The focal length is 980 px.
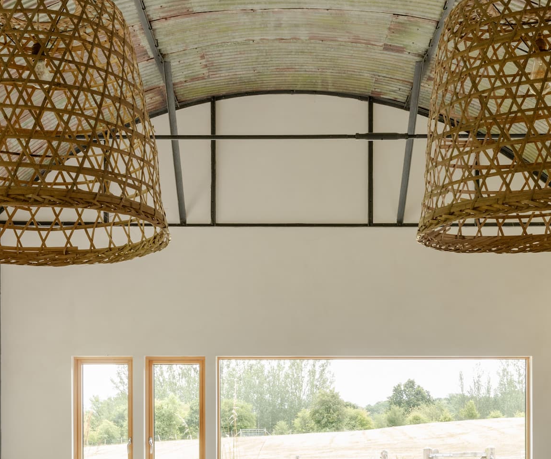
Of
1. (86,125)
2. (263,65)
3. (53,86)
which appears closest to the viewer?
(53,86)

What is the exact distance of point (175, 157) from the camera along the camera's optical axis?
9.30 metres

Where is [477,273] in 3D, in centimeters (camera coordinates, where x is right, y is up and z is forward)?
(206, -45, 996)

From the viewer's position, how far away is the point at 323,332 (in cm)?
994

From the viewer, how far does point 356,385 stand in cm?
1005

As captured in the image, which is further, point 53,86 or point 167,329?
point 167,329

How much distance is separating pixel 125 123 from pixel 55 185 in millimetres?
253

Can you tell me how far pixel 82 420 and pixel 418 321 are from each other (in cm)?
359

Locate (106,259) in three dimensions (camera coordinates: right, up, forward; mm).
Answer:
(-545, -99, 3183)

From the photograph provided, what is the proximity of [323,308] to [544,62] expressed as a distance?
24.5ft

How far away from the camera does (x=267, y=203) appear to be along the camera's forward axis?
10.1 metres

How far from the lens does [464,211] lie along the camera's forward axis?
2.59m

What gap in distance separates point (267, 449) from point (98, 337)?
2076 mm

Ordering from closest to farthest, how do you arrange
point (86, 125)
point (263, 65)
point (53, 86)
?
point (53, 86), point (86, 125), point (263, 65)

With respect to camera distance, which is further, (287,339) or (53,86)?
(287,339)

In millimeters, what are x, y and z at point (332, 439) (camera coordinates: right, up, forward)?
(593, -2165, 9994)

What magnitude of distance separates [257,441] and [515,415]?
2.68 meters

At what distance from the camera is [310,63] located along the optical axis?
9.51 metres

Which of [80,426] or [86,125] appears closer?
[86,125]

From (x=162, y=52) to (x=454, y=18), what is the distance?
20.8 ft

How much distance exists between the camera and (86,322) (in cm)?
1001

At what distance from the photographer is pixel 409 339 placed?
32.6ft

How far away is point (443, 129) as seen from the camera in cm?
288
